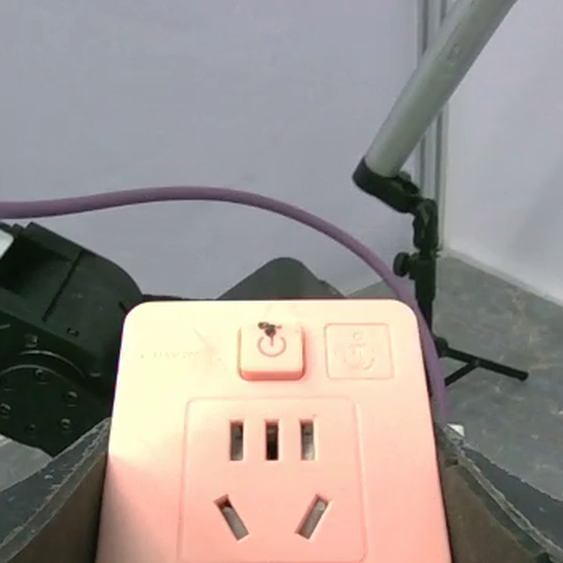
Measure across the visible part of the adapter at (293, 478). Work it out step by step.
Physical span ≈ 5.7 cm
Endpoints: (106, 480), (438, 477)
Span in the image = √((438 − 106)² + (480 − 477)²) = 332 px
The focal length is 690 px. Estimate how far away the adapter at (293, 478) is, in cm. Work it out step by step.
Distance = focal length × physical span ÷ span in the image = 690 × 5.7 ÷ 332 = 11.8 cm
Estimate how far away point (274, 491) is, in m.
0.12
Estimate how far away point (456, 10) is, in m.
0.47
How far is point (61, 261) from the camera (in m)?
0.28
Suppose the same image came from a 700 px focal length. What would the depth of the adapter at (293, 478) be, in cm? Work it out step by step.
Distance = focal length × physical span ÷ span in the image = 700 × 5.7 ÷ 332 = 12.0 cm
